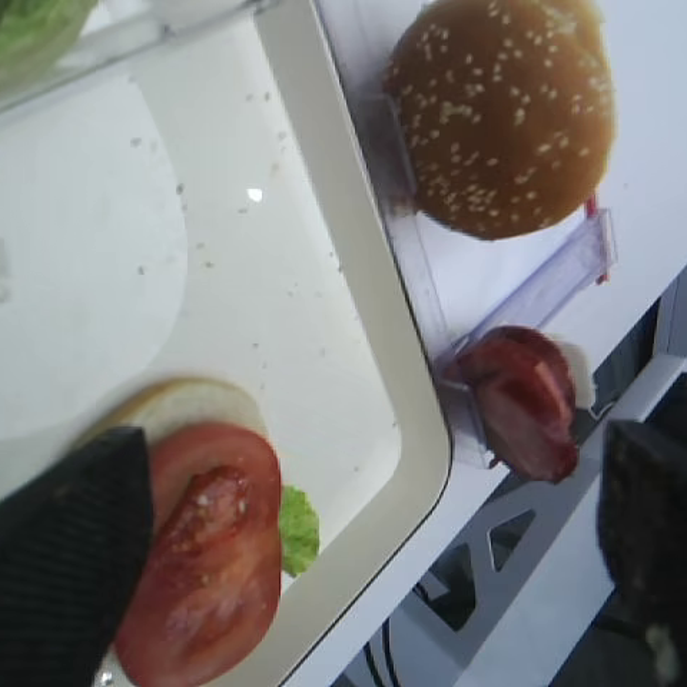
Q1. lateral delta fingertips to the red tomato slice near [203, 604]
A: left: 5.5 cm
B: right: 5.5 cm
A1. A

Q2. What's the approach distance from the fingertips to the red tomato slice near [203, 604]?
A: 7.8 cm
B: 3.3 cm
C: 5.1 cm
A2. A

Q3. To point directly at the red tomato slice near [203, 604], which way does the arm need to shift in the wrist camera view, upward or downward?
A: down
B: up
A3. A

